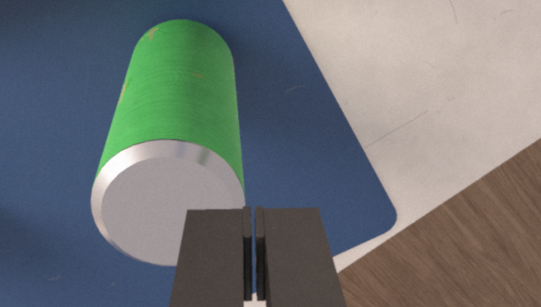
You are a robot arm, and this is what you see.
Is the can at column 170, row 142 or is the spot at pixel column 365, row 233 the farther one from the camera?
the spot at pixel column 365, row 233
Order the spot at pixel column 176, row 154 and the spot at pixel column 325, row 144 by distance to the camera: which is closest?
the spot at pixel column 176, row 154
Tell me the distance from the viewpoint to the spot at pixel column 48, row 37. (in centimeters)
approx. 31.3 cm
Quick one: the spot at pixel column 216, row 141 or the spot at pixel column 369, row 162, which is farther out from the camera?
the spot at pixel column 369, row 162
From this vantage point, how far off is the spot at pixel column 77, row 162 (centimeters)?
approx. 35.1 cm
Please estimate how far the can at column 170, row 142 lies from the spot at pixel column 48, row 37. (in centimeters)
approx. 14.8 cm
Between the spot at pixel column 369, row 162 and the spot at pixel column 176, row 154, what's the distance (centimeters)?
approx. 18.8 cm
